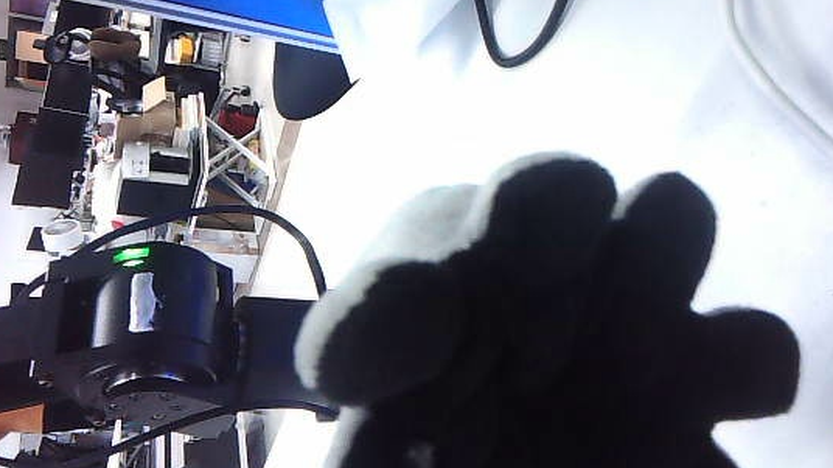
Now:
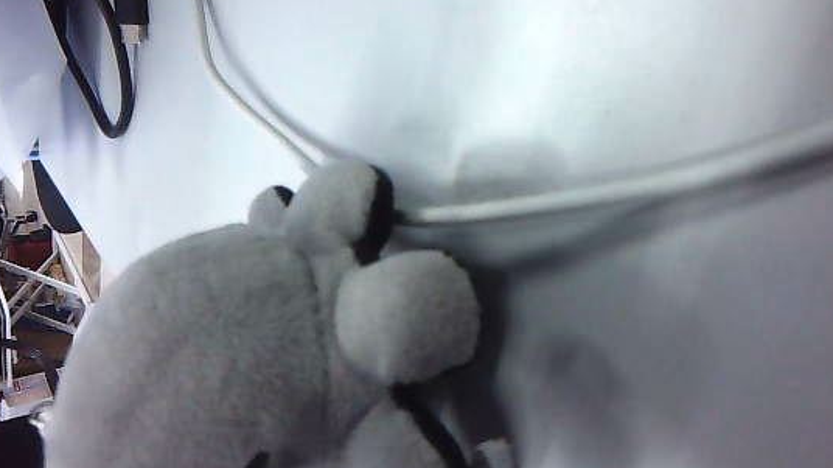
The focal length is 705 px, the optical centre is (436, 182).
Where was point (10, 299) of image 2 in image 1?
[211, 158]
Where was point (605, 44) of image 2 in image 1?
out of view
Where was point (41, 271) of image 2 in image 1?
[242, 142]
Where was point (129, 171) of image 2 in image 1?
[511, 106]
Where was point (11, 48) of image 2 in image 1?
out of view
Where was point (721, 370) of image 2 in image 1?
out of view
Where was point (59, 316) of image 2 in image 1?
[245, 186]
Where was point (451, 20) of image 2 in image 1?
out of view
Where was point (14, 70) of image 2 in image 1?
out of view
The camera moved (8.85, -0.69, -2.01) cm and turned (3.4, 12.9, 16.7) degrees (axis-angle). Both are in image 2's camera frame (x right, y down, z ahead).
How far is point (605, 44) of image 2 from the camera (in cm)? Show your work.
Match in image 1: out of view, so can't triangulate
Depth ≈ 10.8 cm
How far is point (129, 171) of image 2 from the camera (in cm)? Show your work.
Match in image 1: (511, 106)
Lens distortion: small
Without the rotation = (511, 106) rotated by (-3.4, -12.9, -16.7) degrees = (335, 152)
Shift in x = 335 - 129 = 206 px
Pixels from centre = 335 - 436 = -101 px
Depth = (focal length × move right - pixels from centre × move ahead) / shift = (705 × 8.85 - (-101) × (-2.01)) / 206 = (6239.25 - 203.01) / 206 = 6036.24 / 206 = 29.3 cm
